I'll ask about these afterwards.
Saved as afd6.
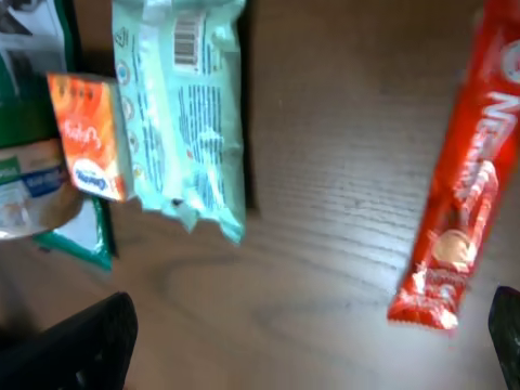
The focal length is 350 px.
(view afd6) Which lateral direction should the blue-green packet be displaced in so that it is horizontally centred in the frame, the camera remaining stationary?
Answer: Right.
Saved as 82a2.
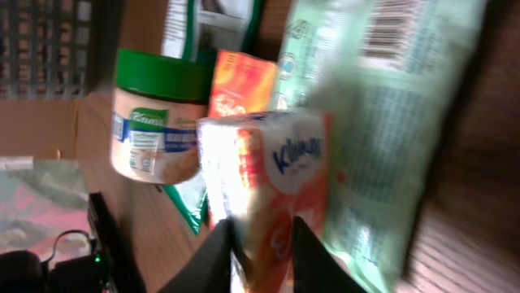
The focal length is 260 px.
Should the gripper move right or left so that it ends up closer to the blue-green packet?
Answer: Right.
